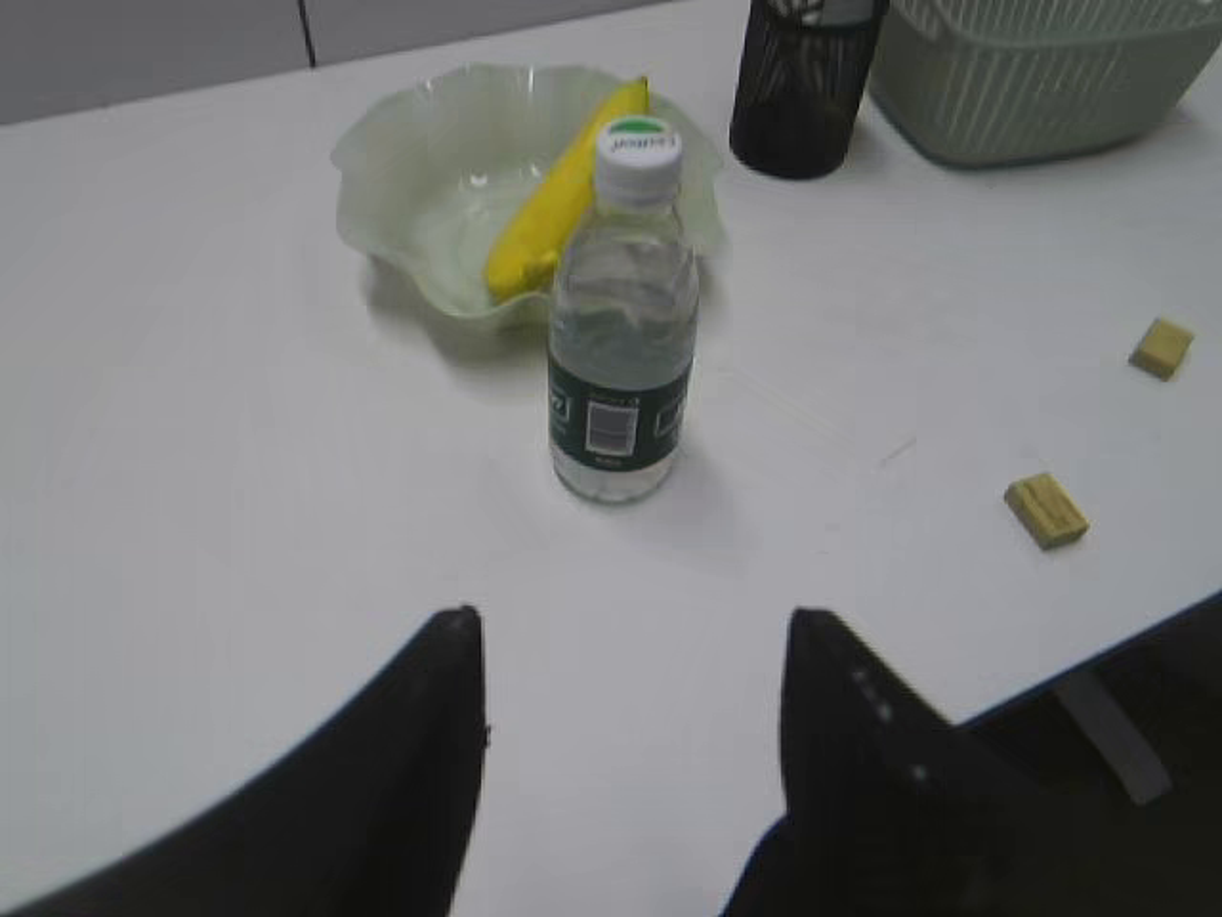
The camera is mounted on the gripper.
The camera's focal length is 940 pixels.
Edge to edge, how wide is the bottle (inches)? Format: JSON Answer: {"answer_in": 2.2}
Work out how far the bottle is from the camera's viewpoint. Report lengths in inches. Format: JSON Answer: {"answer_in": 13.6}
